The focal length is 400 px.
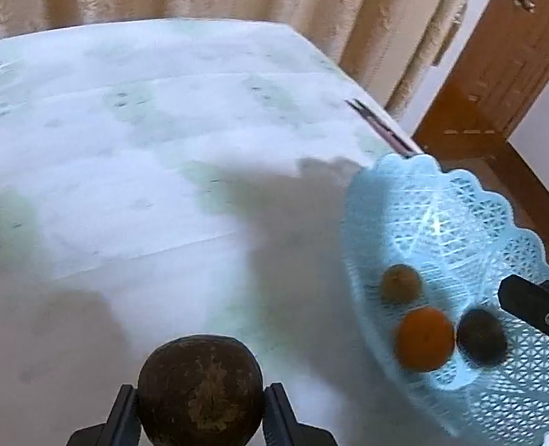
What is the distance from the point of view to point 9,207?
22.3 cm

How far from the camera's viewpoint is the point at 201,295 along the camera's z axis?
22.4 centimetres

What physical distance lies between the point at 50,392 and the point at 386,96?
3.270ft

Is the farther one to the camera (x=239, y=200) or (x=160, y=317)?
(x=239, y=200)

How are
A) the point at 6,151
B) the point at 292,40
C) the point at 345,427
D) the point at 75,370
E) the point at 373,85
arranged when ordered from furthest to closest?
1. the point at 373,85
2. the point at 292,40
3. the point at 6,151
4. the point at 345,427
5. the point at 75,370

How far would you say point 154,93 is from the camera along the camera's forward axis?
0.338 m

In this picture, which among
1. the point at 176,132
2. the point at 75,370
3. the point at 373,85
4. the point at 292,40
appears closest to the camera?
the point at 75,370

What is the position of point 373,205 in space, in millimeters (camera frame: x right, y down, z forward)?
(69, -13, 272)

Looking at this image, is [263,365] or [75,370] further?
[263,365]

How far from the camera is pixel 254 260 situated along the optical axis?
251 mm

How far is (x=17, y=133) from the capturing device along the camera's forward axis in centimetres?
26.5

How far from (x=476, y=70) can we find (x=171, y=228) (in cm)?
162.3

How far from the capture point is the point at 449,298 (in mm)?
282

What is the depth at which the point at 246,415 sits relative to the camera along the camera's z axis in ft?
0.331

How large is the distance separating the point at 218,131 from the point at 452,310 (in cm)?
23.1

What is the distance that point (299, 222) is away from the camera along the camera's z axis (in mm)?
284

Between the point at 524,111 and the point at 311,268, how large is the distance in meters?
2.347

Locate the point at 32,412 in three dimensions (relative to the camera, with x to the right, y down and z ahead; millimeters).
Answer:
(-117, 90, 153)

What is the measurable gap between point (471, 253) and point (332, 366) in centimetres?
16.8

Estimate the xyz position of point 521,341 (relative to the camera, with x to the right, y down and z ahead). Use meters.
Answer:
(0.198, 0.080, 0.261)

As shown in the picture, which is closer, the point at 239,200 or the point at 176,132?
the point at 239,200

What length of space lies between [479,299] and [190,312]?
0.753 ft

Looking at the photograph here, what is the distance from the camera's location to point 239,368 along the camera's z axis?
107 mm
